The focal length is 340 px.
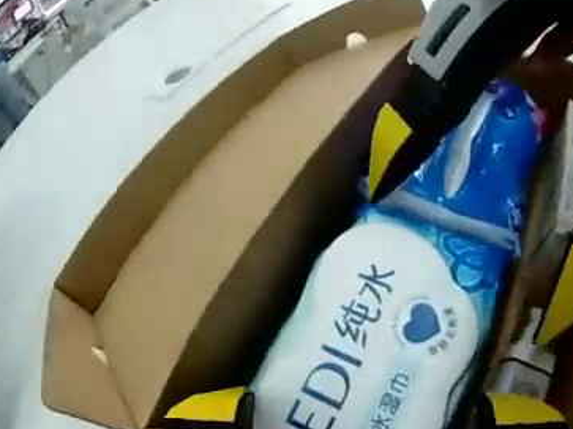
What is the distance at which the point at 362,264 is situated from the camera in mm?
135

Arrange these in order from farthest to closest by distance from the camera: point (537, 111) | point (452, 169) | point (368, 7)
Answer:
point (368, 7) > point (537, 111) > point (452, 169)

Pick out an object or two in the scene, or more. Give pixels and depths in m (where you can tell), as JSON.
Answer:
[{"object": "white table", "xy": [76, 125]}, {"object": "cardboard shoe box", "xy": [179, 306], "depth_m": 0.133}]

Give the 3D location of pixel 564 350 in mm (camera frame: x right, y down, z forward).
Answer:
(139, 68, 116)

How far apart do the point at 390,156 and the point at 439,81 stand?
0.133 feet

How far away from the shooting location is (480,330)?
11.3 centimetres

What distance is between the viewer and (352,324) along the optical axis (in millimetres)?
123

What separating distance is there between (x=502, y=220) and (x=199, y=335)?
0.152m

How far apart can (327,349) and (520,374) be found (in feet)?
0.320

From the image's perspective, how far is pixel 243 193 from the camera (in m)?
0.165

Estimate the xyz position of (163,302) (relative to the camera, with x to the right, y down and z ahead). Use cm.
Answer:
(-5.9, 3.8, 14.6)

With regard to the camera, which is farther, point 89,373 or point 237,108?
point 237,108

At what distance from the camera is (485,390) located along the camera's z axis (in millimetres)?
124

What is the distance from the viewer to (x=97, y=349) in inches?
6.16

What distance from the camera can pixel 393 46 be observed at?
199 millimetres

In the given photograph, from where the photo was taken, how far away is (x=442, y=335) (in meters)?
0.110

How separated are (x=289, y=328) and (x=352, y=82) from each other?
142 millimetres

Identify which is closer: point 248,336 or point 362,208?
point 248,336
